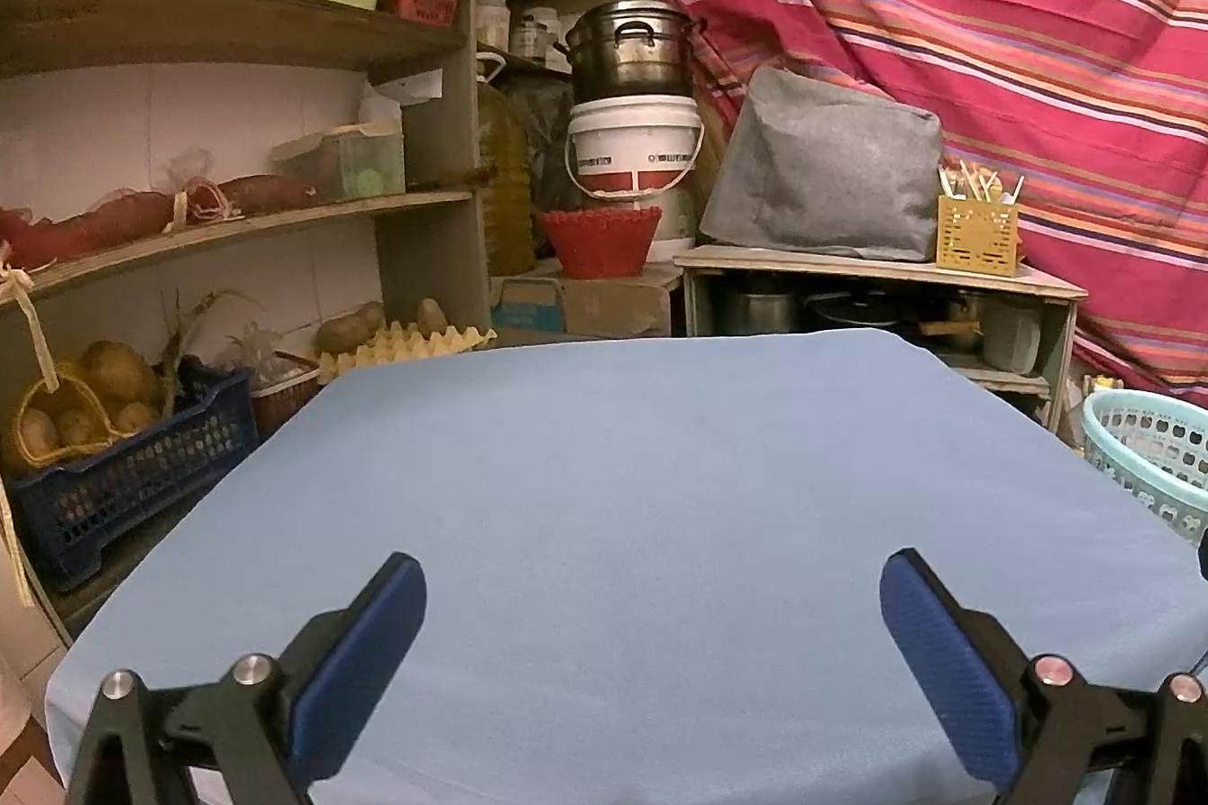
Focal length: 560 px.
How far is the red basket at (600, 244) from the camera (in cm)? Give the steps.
Physical size ≈ 18.5 cm
Edge pixels: (552, 245), (651, 241)
Size in the image = √((651 - 552)² + (245 - 241)²) = 99 px
Distance from the camera = focal length · physical size / size in the image = 560 · 18.5 / 99 = 104.6 cm
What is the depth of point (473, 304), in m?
0.996
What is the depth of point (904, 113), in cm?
87.0
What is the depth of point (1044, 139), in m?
0.963
